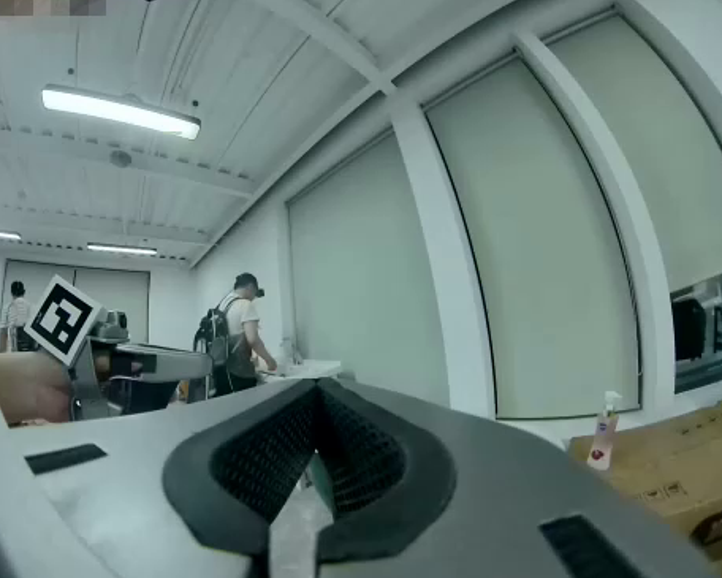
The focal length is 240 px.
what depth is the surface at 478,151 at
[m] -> 1.37
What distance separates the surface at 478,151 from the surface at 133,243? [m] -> 5.36
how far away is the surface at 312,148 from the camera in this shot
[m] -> 2.13
